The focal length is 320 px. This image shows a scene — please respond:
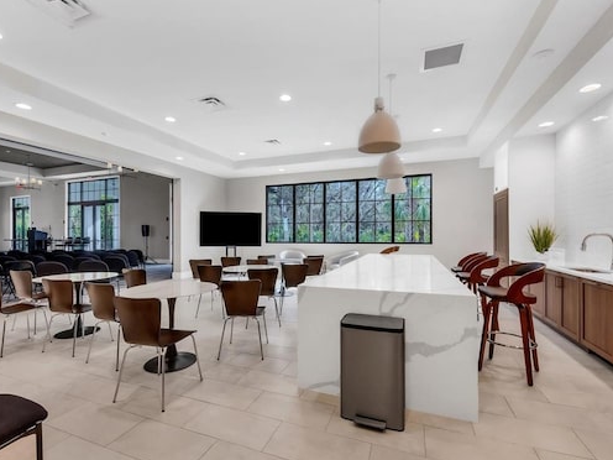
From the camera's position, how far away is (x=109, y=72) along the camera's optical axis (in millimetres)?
4085

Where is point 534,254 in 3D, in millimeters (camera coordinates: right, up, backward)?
(3672, -391, -5304)

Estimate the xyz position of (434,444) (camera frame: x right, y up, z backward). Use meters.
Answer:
(0.77, -1.29, -1.96)

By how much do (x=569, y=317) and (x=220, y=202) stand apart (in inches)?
356

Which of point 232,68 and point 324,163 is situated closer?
point 232,68

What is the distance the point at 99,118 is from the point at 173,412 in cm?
483

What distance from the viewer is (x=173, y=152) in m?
7.29

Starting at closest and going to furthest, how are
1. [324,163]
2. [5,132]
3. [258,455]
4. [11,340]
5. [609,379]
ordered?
[258,455] → [609,379] → [11,340] → [5,132] → [324,163]

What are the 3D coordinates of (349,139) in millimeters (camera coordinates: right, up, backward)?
(938, 2019, -7221)

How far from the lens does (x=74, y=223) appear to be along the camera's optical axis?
13276 mm

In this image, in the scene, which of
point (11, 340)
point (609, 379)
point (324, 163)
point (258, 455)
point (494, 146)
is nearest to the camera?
point (258, 455)

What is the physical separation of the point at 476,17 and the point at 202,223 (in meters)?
7.06

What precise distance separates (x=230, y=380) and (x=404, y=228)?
22.8 ft

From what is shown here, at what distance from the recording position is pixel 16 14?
9.75ft

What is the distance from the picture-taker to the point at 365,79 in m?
4.38

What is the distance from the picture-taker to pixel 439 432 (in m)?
2.08

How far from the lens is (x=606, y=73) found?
333 cm

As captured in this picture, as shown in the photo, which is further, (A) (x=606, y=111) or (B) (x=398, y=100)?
(B) (x=398, y=100)

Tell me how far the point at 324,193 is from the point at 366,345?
25.4 feet

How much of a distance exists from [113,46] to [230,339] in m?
3.57

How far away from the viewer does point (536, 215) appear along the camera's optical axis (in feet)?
17.5

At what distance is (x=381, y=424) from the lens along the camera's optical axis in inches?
81.5
